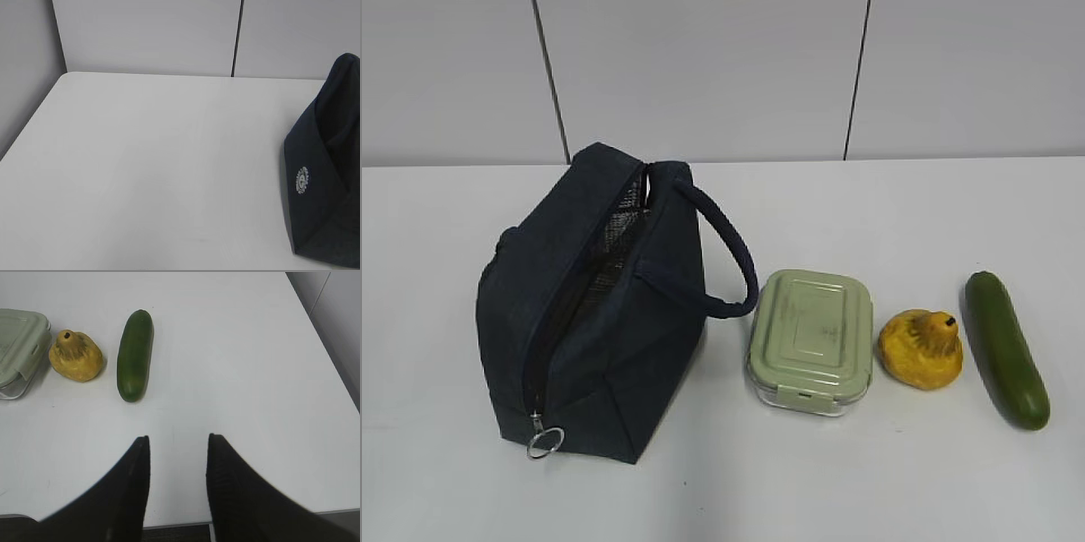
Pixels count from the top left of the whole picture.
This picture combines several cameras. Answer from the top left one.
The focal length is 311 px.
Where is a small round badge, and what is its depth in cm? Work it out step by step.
Pixel: (301, 180)
Edges: (302, 167), (302, 194)
Size in the image = 194 - 167 = 27 px
True size ≈ 3.7 cm
Depth = focal length · true size / size in the image = 311 · 3.7 / 27 = 42.6 cm
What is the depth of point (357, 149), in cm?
32.6
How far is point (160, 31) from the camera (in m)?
0.64
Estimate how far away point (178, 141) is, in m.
0.52
